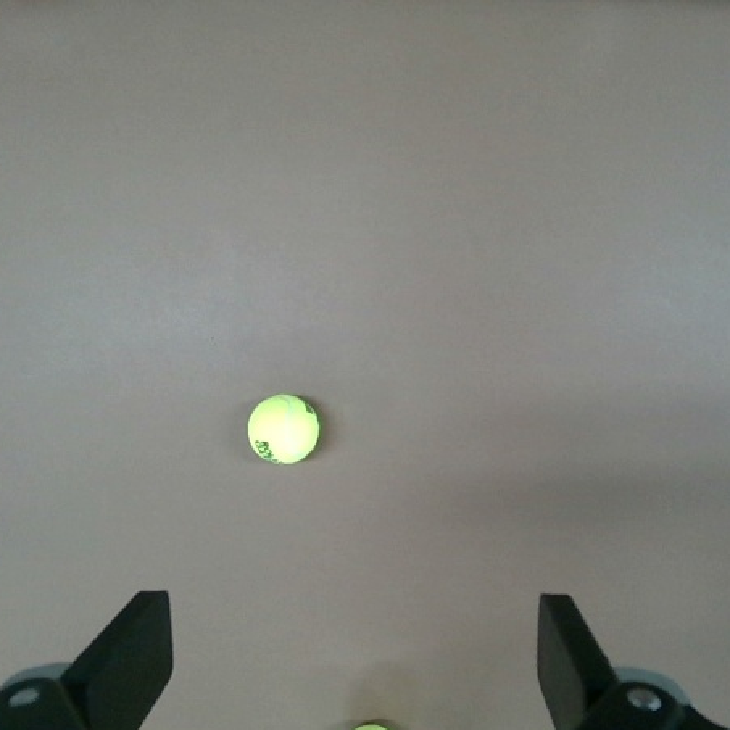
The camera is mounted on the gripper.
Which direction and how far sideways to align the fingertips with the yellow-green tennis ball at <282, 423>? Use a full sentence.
The left-right offset of the yellow-green tennis ball at <282, 423> with respect to the end effector is 9.5 cm left.
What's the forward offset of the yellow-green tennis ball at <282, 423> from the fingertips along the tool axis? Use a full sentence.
Only counting the approach direction, the yellow-green tennis ball at <282, 423> is forward of the fingertip plane by 42.8 cm.
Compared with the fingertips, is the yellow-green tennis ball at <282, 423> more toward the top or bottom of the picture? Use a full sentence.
The yellow-green tennis ball at <282, 423> is closer to the top edge than the fingertips.
